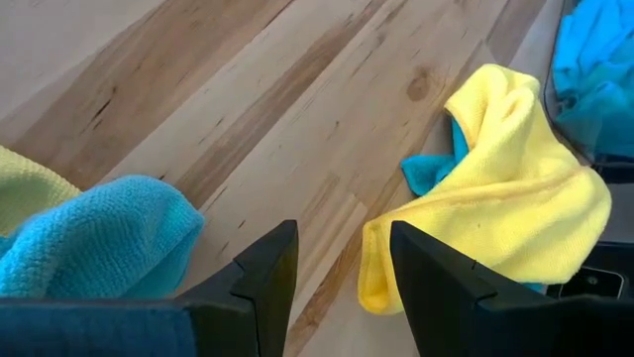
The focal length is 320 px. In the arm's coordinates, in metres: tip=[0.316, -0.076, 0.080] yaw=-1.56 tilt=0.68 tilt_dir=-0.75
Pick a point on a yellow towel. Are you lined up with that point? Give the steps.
Yellow towel: at (516, 208)
Spot straight below the gripper: (261, 230)
Gap right in the image: about 0.168 m
Gap up in the image: about 0.014 m
Image right, in the arm's axes = (cos(yaw), sin(yaw)) = (cos(-1.56), sin(-1.56)) = (0.011, -1.000)
Image up, in the arm's axes = (-sin(yaw), cos(yaw)) = (1.000, 0.011)
Move = gap right * image right + gap up * image up = 0.168 * (0.011, -1.000) + 0.014 * (1.000, 0.011) = (0.016, -0.168) m
Goal = tip + move = (0.316, -0.076) + (0.016, -0.168) = (0.332, -0.244) m
Distance to move = sqrt(0.016^2 + (-0.168)^2) = 0.169 m
Lined up (within 0.02 m)? 0.169 >= 0.02, so no
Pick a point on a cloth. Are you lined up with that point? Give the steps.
Cloth: at (592, 59)
Spot straight below the gripper: (261, 230)
Gap right in the image: about 0.302 m
Gap up in the image: about 0.158 m
Image right, in the arm's axes = (cos(yaw), sin(yaw)) = (cos(-1.56), sin(-1.56)) = (0.011, -1.000)
Image up, in the arm's axes = (-sin(yaw), cos(yaw)) = (1.000, 0.011)
Move = gap right * image right + gap up * image up = 0.302 * (0.011, -1.000) + 0.158 * (1.000, 0.011) = (0.161, -0.300) m
Goal = tip + move = (0.316, -0.076) + (0.161, -0.300) = (0.477, -0.376) m
Distance to move = sqrt(0.161^2 + (-0.300)^2) = 0.340 m
Lined up (within 0.02 m)? 0.340 >= 0.02, so no
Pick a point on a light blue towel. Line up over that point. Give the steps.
Light blue towel: at (102, 247)
Spot straight below the gripper: (261, 230)
Gap right in the image: about -0.074 m
Gap up in the image: about -0.004 m
Image right, in the arm's axes = (cos(yaw), sin(yaw)) = (cos(-1.56), sin(-1.56)) = (0.011, -1.000)
Image up, in the arm's axes = (-sin(yaw), cos(yaw)) = (1.000, 0.011)
Move = gap right * image right + gap up * image up = -0.074 * (0.011, -1.000) + (-0.004) * (1.000, 0.011) = (-0.005, 0.074) m
Goal = tip + move = (0.316, -0.076) + (-0.005, 0.074) = (0.311, -0.002) m
Distance to move = sqrt((-0.005)^2 + 0.074^2) = 0.074 m
Lined up already (within 0.02 m)? 0.074 >= 0.02, so no
